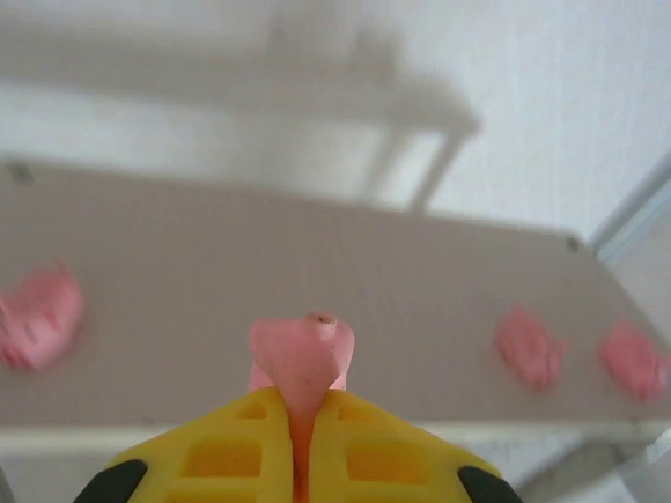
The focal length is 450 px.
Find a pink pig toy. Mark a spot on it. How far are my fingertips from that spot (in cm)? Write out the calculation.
Where the fingertips would meet: pixel (303, 416), depth: about 9.5 cm
Pink pig toy: pixel (39, 318), depth: about 20.1 cm
Forward = object depth - fingertip depth = 20.1 - 9.5 = 10.6 cm
Right of the fingertips: about -11.7 cm
Down from the fingertips: about -1.0 cm
Straight-line distance = sqrt(forward^2 + right^2 + down^2) = sqrt(10.6^2 + (-11.7)^2 + (-1.0)^2) = 15.8 cm
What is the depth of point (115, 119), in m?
0.415
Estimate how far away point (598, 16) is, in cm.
45.6
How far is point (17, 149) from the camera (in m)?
0.415
